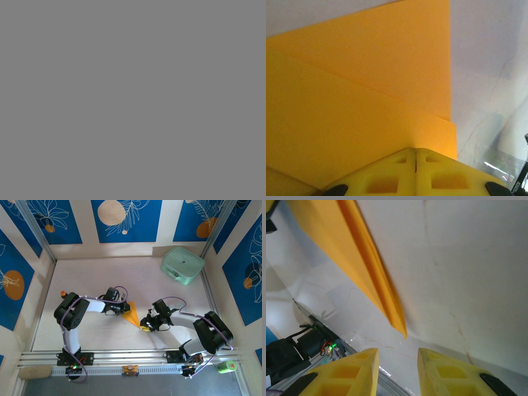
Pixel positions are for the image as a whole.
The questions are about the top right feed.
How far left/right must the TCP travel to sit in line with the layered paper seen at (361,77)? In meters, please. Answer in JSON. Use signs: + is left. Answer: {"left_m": 0.016}
